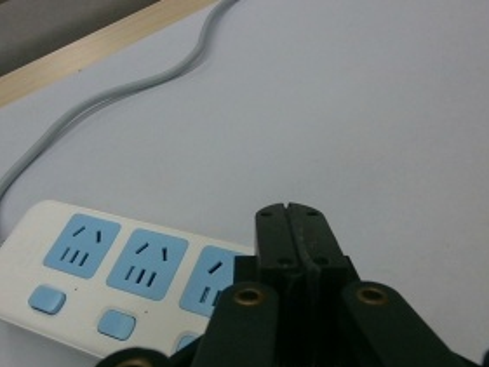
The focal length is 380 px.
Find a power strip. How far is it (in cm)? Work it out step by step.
Position in the image: (108, 282)
Endpoints: (91, 354), (124, 217)
Span in the image = sqrt((124 - 91)^2 + (354 - 217)^2) = 141 px
Physical span ≈ 7.2 cm
Depth = focal length * physical span / span in the image = 380 * 7.2 / 141 = 19.4 cm
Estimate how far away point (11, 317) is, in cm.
18.6
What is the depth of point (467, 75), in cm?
27.3
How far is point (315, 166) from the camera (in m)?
0.247
